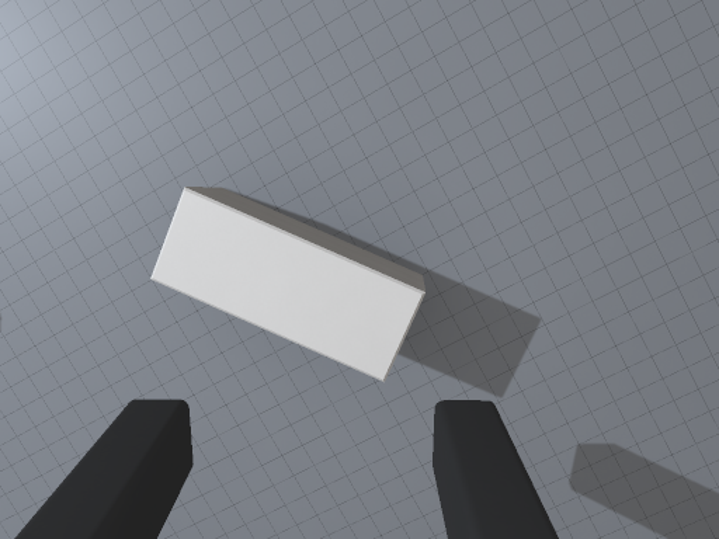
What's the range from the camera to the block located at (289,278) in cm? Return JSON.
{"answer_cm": 17.2}
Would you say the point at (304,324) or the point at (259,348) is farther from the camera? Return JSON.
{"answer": "point at (259,348)"}
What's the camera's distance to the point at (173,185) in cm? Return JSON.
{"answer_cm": 20.8}
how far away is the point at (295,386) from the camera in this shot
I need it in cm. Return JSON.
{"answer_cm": 21.5}
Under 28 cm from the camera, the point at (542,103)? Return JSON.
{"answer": true}
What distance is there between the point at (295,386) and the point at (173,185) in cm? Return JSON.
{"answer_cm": 8.7}
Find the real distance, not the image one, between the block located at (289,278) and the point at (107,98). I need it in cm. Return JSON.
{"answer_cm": 10.0}
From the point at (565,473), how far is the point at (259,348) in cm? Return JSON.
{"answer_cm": 12.2}
